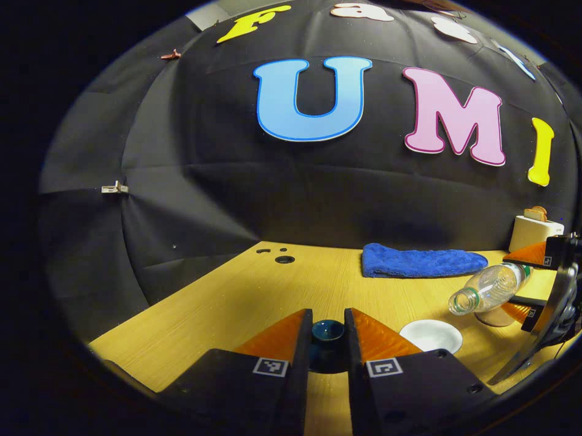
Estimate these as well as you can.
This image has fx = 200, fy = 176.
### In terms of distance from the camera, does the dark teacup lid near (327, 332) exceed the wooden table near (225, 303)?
no

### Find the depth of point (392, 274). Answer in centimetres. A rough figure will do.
around 40 centimetres

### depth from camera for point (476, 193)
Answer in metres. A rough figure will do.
around 0.37 metres

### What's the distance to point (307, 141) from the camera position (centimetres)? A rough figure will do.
around 48 centimetres

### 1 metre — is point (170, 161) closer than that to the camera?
yes

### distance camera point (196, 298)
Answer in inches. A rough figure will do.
around 13 inches

